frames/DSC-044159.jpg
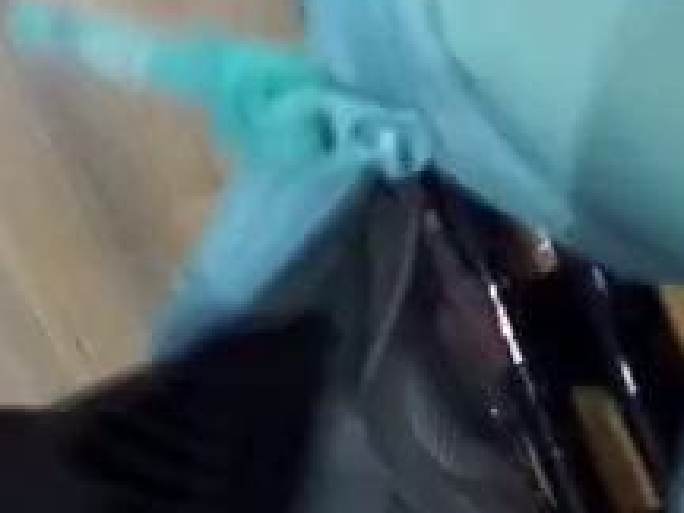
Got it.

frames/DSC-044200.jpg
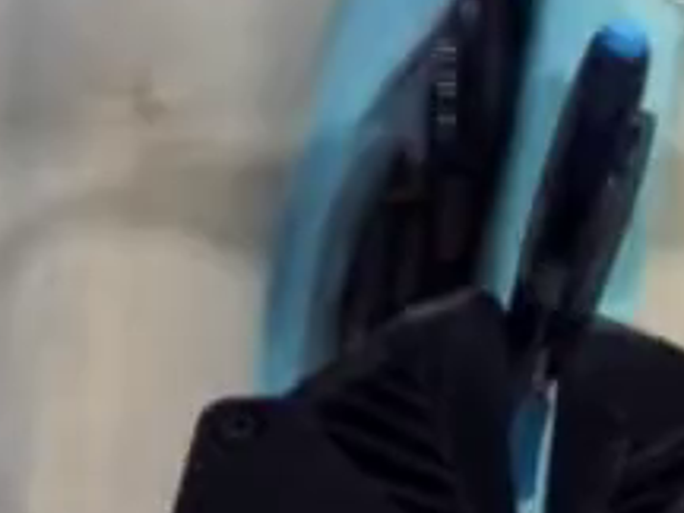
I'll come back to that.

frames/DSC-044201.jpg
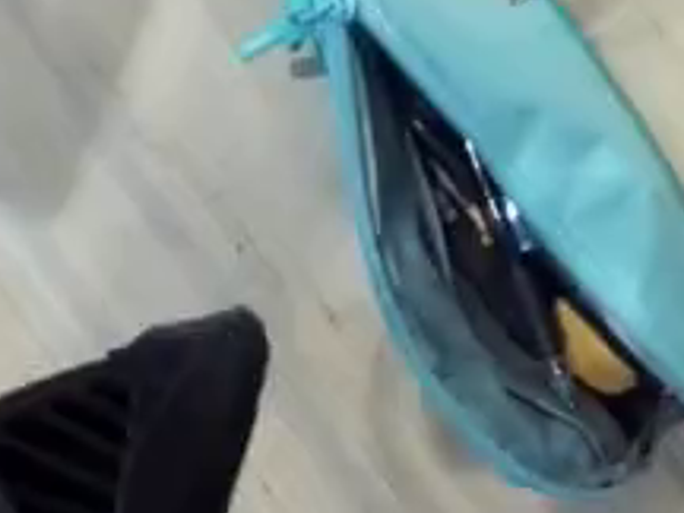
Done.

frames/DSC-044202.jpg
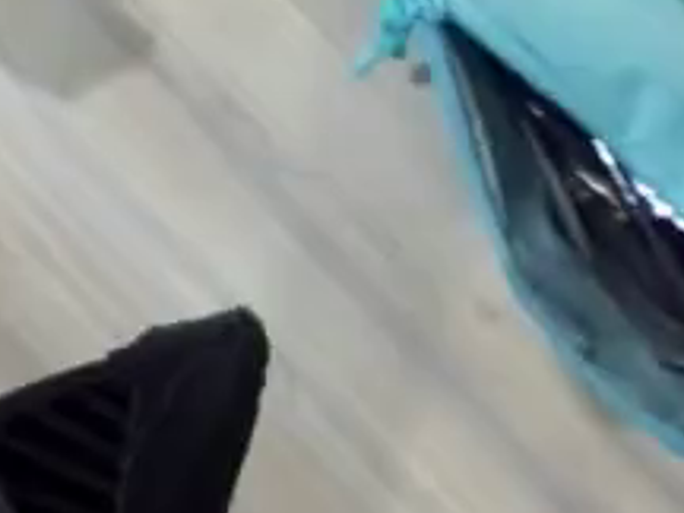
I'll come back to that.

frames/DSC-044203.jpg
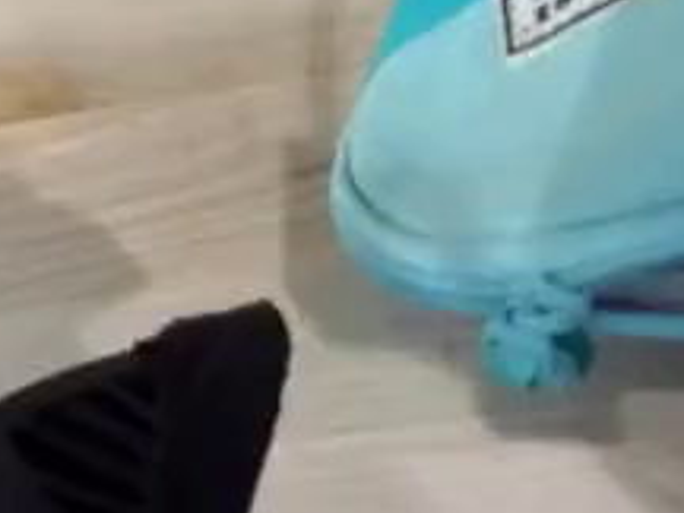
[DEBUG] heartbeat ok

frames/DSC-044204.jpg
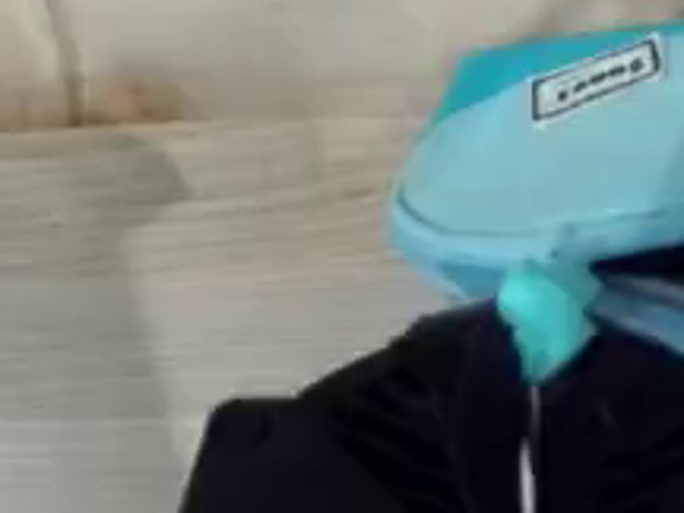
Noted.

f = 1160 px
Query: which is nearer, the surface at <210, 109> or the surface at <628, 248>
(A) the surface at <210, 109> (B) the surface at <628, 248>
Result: B
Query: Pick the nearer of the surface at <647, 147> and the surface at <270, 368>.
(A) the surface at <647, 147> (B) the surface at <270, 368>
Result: A
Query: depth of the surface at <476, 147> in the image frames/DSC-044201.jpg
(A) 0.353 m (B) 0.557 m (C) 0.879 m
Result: A
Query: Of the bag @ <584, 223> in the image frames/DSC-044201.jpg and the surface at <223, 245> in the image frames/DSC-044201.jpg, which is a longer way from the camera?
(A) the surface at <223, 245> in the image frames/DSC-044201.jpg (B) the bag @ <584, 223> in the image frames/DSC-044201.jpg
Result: A
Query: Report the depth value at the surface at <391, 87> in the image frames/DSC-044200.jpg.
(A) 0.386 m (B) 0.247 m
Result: B
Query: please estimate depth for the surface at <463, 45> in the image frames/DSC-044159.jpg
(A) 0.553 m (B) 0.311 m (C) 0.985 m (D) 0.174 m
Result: D
